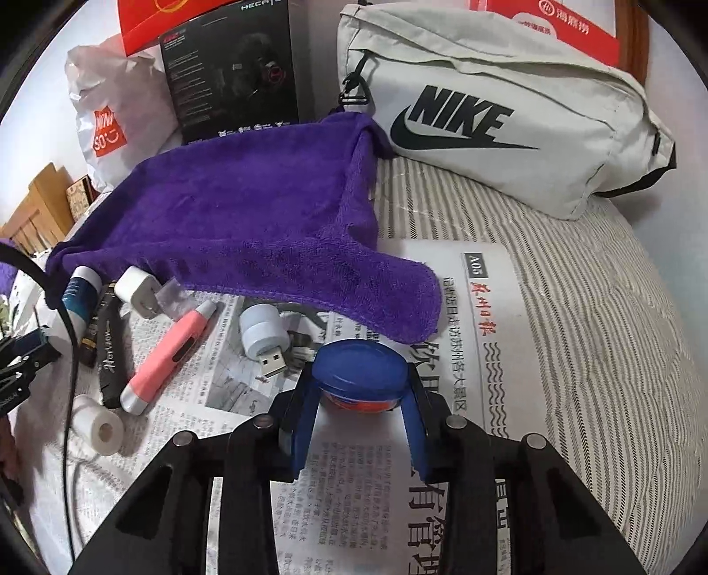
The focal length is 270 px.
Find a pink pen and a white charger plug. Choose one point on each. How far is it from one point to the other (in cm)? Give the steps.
Pink pen: pixel (185, 332), depth: about 13.4 cm
White charger plug: pixel (264, 336), depth: about 12.0 cm
Offset across the image: about 5.7 cm
Depth offset = 13.4 - 12.0 = 1.4 cm
Straight-line distance = sqrt(offset across the image^2 + depth offset^2) = sqrt(5.7^2 + 1.4^2) = 5.9 cm
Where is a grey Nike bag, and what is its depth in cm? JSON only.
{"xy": [487, 98], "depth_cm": 16.4}
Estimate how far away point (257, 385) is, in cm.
12.7
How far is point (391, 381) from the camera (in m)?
0.093
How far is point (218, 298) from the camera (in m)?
0.160
